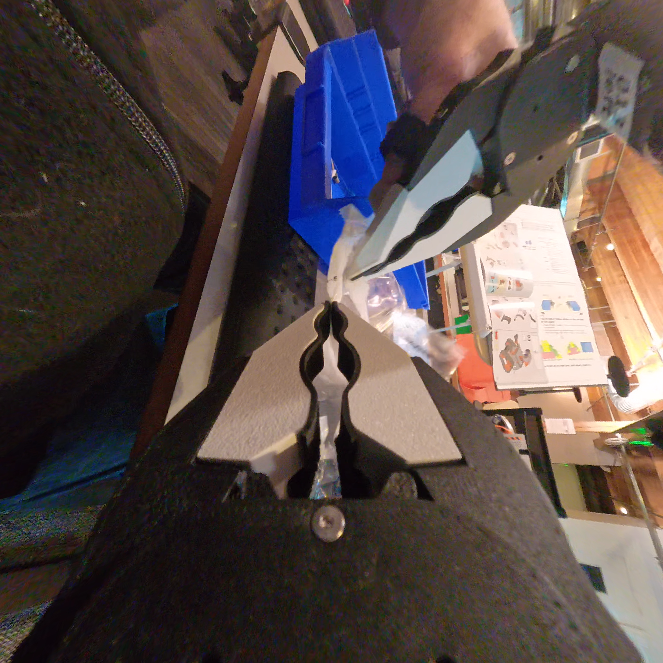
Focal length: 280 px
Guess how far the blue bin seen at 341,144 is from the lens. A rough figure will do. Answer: 0.39 meters.
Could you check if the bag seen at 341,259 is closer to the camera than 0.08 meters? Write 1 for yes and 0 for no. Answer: 0
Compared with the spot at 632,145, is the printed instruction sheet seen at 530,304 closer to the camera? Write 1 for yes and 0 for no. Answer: 0
